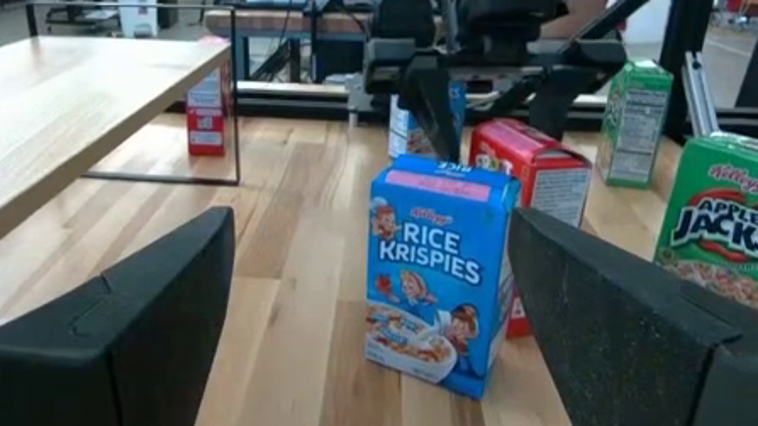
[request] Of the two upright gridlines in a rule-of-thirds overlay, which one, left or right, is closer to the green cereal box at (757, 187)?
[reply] right
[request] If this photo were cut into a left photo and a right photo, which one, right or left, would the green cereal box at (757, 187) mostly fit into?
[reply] right
